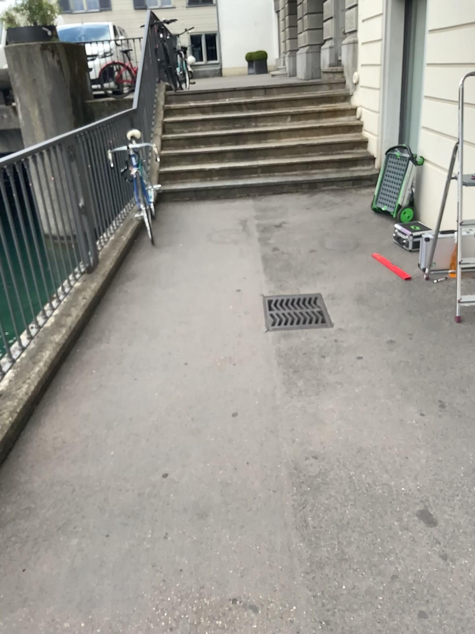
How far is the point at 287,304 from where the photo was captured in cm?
371

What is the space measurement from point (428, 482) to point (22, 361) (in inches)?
80.5

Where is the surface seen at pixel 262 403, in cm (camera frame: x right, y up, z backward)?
(13, -46, -264)

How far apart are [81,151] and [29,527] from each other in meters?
2.93

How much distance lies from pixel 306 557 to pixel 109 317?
235 cm

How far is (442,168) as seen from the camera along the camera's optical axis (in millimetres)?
4531

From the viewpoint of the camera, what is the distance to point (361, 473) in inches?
84.1

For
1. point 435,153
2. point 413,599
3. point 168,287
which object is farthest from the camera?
point 435,153

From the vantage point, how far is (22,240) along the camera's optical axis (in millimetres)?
2869

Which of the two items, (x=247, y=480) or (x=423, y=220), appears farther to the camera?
(x=423, y=220)

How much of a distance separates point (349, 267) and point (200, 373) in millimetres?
1914

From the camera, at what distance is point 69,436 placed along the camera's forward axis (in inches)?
97.3

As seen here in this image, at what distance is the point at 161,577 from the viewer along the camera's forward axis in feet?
5.71

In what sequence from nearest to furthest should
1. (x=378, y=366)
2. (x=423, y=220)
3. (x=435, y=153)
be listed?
1. (x=378, y=366)
2. (x=435, y=153)
3. (x=423, y=220)

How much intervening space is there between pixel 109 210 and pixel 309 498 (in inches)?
137

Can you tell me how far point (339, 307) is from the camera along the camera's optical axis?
3.66 meters

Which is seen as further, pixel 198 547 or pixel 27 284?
pixel 27 284

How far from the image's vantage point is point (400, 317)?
3.44m

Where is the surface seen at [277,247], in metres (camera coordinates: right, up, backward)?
(0.37, 0.57, -4.86)

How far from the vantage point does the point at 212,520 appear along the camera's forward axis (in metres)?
1.95

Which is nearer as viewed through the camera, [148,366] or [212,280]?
[148,366]

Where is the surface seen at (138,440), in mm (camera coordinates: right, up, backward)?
(-444, -593, -2412)

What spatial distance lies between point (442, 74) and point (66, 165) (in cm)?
307
